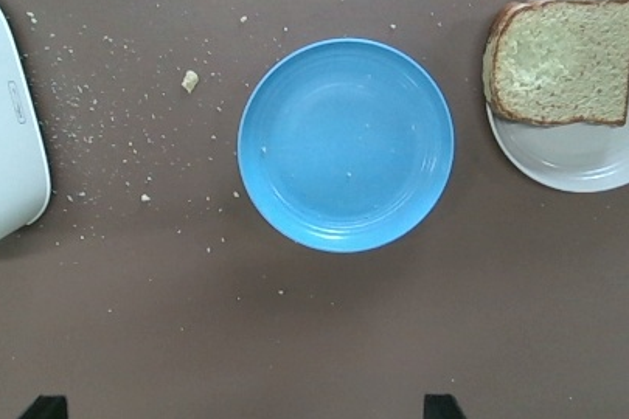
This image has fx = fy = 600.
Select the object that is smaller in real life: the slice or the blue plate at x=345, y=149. the slice
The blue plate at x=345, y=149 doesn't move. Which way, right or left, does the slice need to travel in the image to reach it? left
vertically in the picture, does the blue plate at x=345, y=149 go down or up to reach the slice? up
